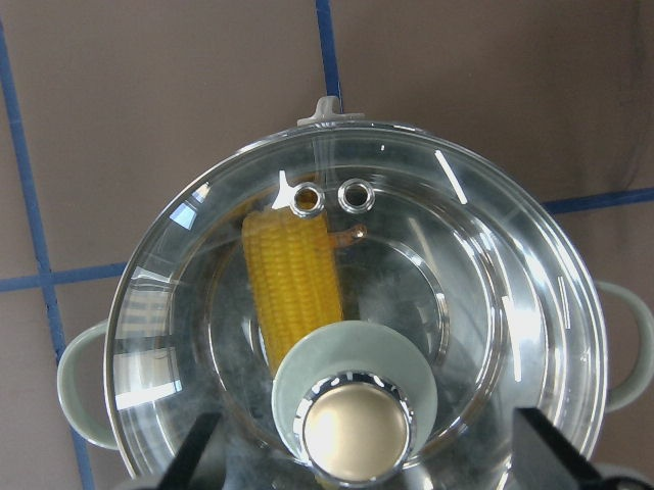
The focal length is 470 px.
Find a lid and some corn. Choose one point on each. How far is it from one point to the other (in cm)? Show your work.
Lid: pixel (332, 222), depth ≈ 27.2 cm
Corn: pixel (289, 255), depth ≈ 26.5 cm
Gap across the image ≈ 3.1 cm
Depth gap = 27.2 - 26.5 = 0.7 cm
Straight-line distance = √(gap across the image² + depth gap²) = √(3.1² + 0.7²) = 3.2 cm
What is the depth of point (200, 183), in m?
0.221
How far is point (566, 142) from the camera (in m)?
0.346
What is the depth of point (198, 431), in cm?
12.5
